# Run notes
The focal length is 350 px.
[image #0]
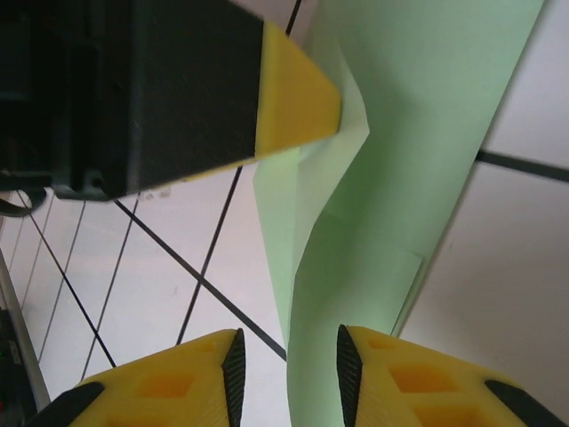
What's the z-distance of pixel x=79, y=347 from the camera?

29 cm

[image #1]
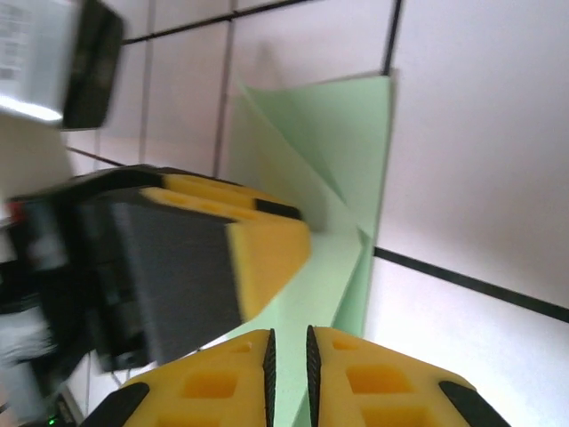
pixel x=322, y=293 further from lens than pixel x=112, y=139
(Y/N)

N

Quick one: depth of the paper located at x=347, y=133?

14 cm

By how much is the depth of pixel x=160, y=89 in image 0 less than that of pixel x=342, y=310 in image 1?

6 cm

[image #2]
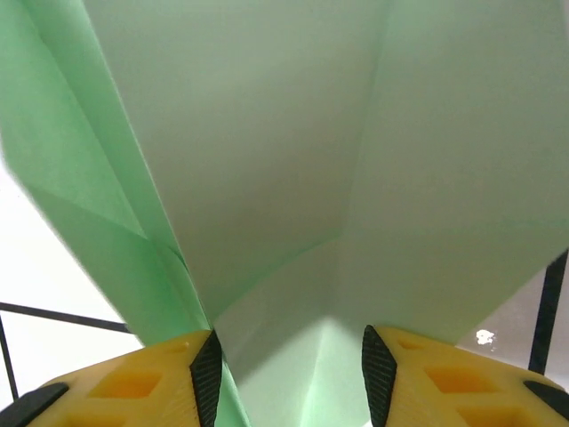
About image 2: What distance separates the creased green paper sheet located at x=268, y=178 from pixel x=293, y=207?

1 cm

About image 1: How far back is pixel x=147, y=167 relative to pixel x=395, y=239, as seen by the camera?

3 cm

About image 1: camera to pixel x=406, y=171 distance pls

13 cm

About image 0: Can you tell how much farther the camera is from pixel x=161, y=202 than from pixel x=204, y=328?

5 cm

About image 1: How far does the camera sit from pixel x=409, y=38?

12 cm

